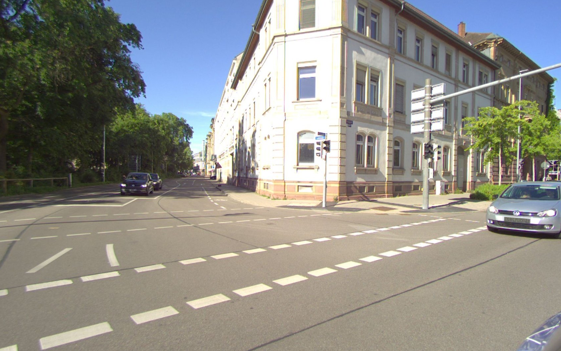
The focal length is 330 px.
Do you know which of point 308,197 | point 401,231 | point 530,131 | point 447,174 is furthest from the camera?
point 530,131

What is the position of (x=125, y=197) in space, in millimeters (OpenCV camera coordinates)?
(-8639, 1188, 18081)

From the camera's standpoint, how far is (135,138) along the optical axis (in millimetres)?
44467

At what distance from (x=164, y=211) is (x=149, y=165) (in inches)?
1944

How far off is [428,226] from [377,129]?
11.0m

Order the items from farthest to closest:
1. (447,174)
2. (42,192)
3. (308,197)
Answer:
(447,174)
(42,192)
(308,197)

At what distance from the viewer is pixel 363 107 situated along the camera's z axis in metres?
19.3

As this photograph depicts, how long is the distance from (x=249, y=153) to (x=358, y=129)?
14.2 meters

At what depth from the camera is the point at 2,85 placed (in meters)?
23.0

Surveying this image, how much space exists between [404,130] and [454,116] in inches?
300

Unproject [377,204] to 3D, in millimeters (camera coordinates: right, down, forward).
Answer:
(4825, 1407, 16512)

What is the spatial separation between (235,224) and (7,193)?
15.8 meters

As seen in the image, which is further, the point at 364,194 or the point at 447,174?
the point at 447,174

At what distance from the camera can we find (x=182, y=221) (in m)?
10.0

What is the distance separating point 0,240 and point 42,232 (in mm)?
937

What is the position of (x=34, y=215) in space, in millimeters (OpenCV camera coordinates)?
(-8109, 1273, 10637)

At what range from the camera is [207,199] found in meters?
19.1

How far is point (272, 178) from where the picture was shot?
20006 millimetres

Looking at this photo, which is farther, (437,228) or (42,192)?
(42,192)

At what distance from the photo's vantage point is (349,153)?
61.0 ft

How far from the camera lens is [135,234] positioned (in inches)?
313

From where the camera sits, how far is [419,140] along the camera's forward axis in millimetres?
24038

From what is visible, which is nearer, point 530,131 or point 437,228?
point 437,228
